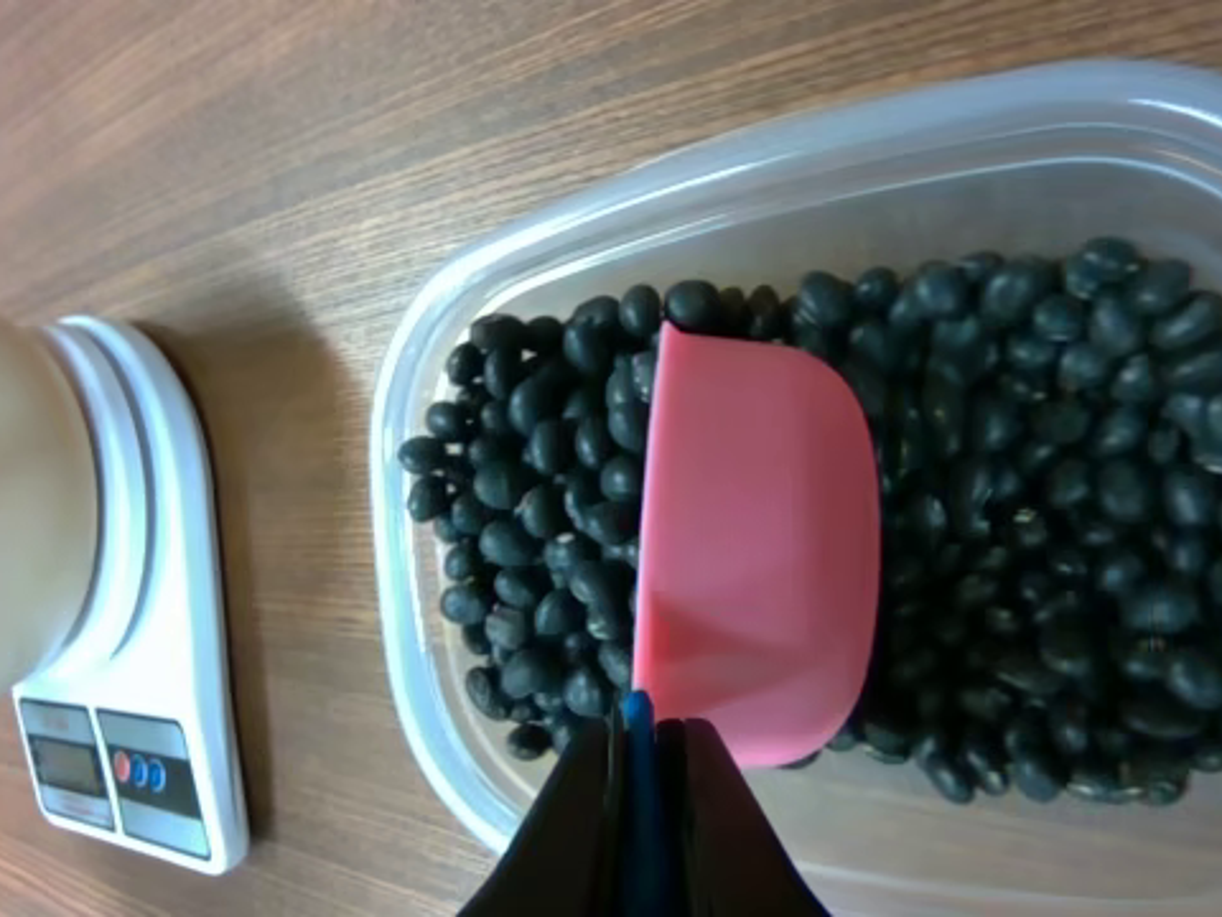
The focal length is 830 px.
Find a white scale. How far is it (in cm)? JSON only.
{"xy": [126, 711], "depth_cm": 32.3}
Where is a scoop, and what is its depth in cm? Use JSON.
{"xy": [757, 571], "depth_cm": 12.0}
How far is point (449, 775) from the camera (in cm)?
15.5
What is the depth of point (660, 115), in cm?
21.0
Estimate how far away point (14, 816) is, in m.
0.433
